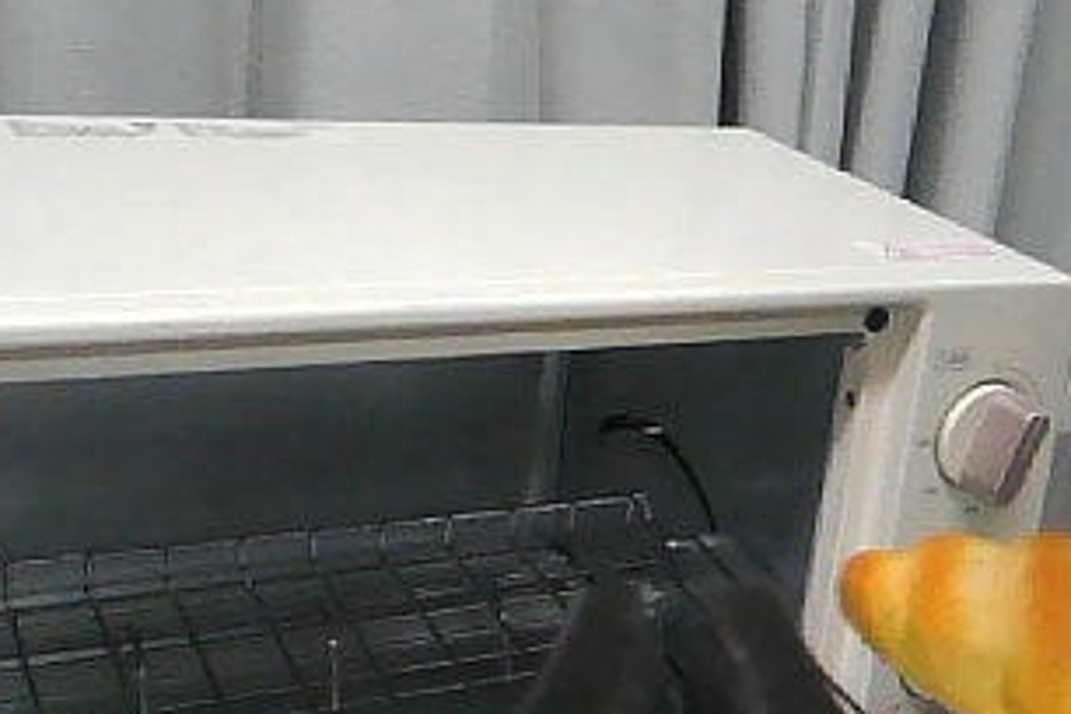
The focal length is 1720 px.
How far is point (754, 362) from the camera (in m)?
0.586
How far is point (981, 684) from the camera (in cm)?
38.0
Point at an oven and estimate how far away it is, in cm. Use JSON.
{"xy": [218, 449], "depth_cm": 66.5}
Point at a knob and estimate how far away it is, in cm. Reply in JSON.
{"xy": [988, 439], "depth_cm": 53.0}
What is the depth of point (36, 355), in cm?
39.8
